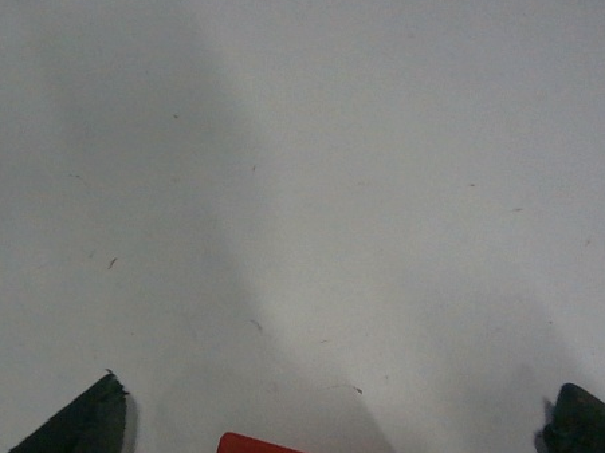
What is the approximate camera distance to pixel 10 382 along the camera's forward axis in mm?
109

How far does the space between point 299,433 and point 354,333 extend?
2.3 cm

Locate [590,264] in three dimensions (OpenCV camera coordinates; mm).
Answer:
(63, 9, 118)

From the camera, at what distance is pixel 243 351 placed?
0.110 m

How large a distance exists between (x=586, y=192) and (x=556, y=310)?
0.103 ft

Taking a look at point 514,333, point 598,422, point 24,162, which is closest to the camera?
point 598,422

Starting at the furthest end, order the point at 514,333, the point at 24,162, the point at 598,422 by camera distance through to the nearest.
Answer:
the point at 24,162, the point at 514,333, the point at 598,422

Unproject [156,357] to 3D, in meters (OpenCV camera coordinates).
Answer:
(-0.031, 0.028, 0.110)

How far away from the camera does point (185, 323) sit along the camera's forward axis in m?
0.113

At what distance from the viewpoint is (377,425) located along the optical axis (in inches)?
4.00

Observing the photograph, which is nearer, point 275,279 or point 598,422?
point 598,422

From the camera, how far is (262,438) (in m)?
0.101

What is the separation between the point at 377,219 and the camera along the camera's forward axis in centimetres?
12.4

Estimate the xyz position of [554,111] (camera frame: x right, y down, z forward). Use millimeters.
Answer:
(62, -28, 137)

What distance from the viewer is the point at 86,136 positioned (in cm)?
13.8

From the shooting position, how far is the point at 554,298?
4.51 inches

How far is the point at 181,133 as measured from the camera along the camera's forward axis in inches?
5.40

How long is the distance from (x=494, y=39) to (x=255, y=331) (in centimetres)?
10.0

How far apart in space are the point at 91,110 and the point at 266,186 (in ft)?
0.171

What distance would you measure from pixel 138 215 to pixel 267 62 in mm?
54

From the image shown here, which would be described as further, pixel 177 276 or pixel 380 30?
pixel 380 30

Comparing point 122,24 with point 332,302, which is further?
point 122,24

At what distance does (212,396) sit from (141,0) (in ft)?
0.377
